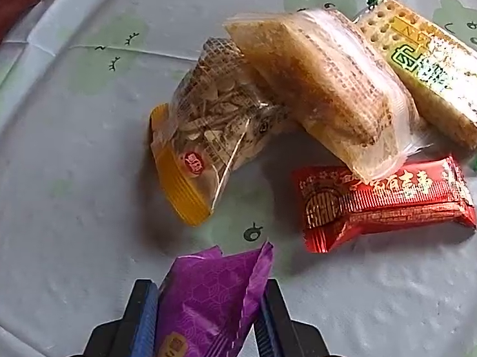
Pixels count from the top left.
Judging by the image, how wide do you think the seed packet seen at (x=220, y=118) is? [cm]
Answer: about 5.8cm
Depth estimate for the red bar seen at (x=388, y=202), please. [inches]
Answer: about 5.5in
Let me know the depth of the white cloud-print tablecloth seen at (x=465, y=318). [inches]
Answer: about 5.0in
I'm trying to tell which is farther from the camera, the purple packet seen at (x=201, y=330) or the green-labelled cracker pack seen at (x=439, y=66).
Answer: the green-labelled cracker pack
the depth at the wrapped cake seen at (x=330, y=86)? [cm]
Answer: about 13.5cm
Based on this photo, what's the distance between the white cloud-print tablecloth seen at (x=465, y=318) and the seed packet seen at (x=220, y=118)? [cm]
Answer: about 12.9cm
